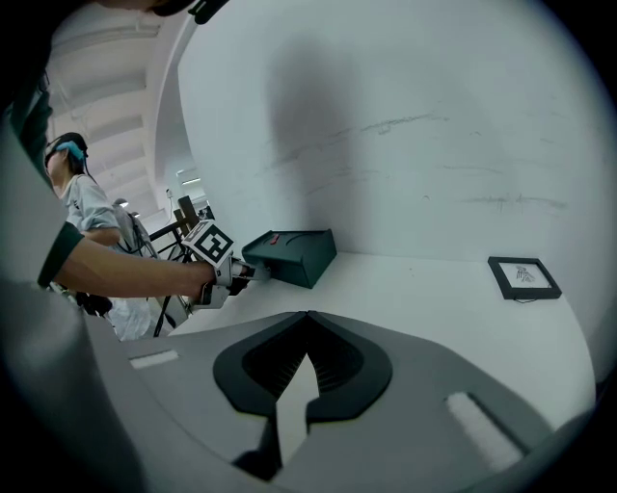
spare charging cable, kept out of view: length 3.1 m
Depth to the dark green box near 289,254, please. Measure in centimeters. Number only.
32.6
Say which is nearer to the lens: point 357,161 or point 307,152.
point 357,161
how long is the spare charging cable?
The spare charging cable is 3.1 m long.
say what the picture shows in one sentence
A fisheye view over a white table by a white wall, with a gloved hand wearing a square marker reaching to a dark green box and a small black-framed picture off to the right.
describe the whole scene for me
The camera looks past a grey gripper part with a black center onto a white surface against a scuffed white wall. On the left, an arm with a black and white marker at the wrist reaches toward a dark green box, and a black-framed picture lies on the right. Another person with something blue on their face is in the background at far left.
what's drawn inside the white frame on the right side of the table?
The frame is actually black, and it holds a small dark sketch on a white background that's too small to make out.
